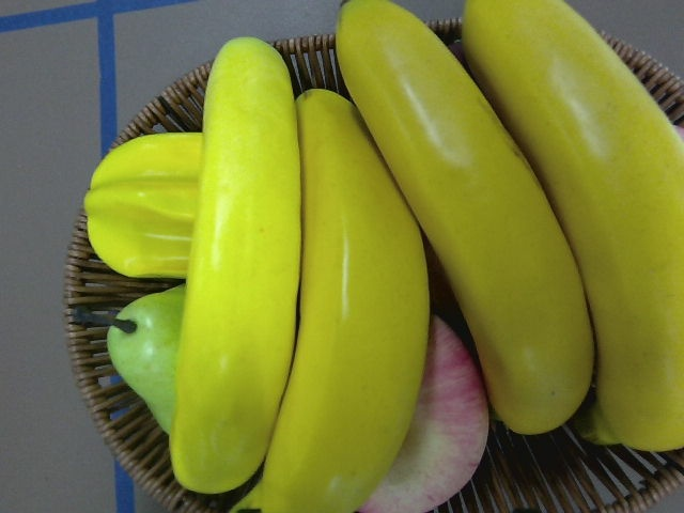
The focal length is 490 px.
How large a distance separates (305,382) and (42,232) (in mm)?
218

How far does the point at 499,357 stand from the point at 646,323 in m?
0.043

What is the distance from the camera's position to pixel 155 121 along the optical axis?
241 mm

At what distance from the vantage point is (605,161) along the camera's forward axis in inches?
5.59

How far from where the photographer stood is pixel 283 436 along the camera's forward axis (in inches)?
5.87

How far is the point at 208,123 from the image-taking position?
0.174 metres

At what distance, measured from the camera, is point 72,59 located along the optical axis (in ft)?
0.963

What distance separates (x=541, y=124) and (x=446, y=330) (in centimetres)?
7.6

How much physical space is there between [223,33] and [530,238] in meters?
0.224

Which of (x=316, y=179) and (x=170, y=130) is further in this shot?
(x=170, y=130)

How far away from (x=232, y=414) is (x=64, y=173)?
212 millimetres

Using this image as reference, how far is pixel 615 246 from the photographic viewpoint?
144 millimetres

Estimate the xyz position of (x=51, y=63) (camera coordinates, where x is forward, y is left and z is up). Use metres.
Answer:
(0.294, 0.174, 0.115)

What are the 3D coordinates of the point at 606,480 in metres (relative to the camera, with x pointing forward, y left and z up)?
(0.198, -0.106, -0.091)

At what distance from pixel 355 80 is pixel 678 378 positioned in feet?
0.454

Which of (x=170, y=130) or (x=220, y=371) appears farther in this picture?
(x=170, y=130)

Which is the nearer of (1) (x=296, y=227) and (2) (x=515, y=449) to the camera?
(1) (x=296, y=227)

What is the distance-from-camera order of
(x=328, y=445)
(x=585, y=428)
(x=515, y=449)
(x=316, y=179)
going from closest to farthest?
(x=328, y=445), (x=316, y=179), (x=585, y=428), (x=515, y=449)

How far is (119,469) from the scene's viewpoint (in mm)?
266

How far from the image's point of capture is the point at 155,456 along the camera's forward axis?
212 millimetres

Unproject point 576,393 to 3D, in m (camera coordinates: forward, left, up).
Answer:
(0.160, -0.076, -0.045)

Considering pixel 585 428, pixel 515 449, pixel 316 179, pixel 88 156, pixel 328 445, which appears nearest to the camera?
pixel 328 445

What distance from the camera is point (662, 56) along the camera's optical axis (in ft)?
0.870
